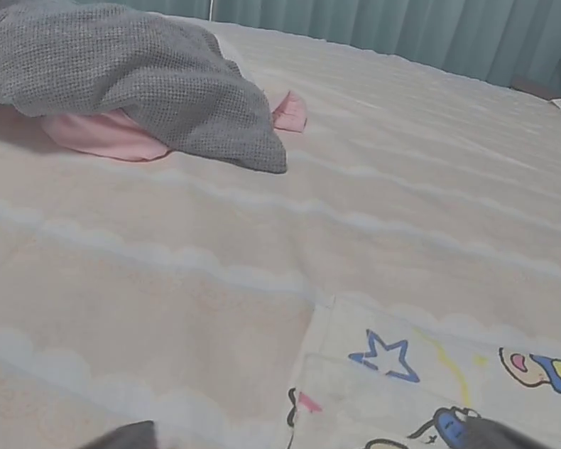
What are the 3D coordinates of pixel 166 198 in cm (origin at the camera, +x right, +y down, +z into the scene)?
(-7.3, -1.7, 23.1)

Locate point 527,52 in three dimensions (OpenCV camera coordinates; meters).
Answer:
(1.040, -0.751, 1.297)

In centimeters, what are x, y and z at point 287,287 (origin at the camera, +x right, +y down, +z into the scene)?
(0.3, 3.1, 17.9)

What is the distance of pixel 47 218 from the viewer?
20.0 cm

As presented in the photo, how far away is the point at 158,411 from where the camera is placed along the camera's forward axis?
4.65 inches

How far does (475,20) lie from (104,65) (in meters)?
1.499

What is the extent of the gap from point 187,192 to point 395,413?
0.616 feet

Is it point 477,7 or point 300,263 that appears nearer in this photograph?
point 300,263

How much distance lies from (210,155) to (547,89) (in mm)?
1660

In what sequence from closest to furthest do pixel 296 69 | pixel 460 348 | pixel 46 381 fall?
1. pixel 46 381
2. pixel 460 348
3. pixel 296 69

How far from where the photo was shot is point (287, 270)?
189 millimetres

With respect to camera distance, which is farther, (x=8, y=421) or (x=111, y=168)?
(x=111, y=168)

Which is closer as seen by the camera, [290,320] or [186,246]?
[290,320]

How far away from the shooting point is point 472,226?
256 mm

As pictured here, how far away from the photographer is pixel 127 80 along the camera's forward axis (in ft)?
0.801

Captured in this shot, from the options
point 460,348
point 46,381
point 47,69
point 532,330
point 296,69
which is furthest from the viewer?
point 296,69

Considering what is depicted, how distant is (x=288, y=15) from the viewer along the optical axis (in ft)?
4.316

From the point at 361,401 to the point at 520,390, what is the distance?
8.5 centimetres

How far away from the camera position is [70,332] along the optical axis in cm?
14.0

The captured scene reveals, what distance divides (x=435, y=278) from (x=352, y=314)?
79mm

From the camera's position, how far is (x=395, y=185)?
0.289 meters

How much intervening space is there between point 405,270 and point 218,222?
0.368ft

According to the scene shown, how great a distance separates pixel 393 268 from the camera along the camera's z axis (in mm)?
202
